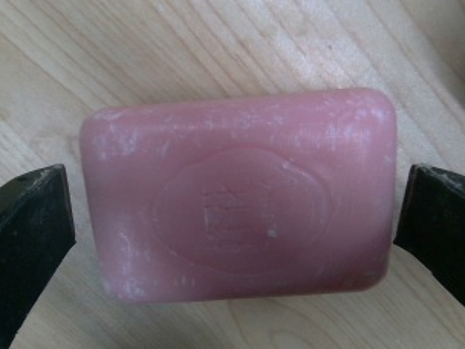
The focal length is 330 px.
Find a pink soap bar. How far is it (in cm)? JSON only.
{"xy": [240, 185], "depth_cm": 6.7}
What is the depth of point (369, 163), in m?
0.066
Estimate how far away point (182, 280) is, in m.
0.082
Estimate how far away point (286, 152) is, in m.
0.065
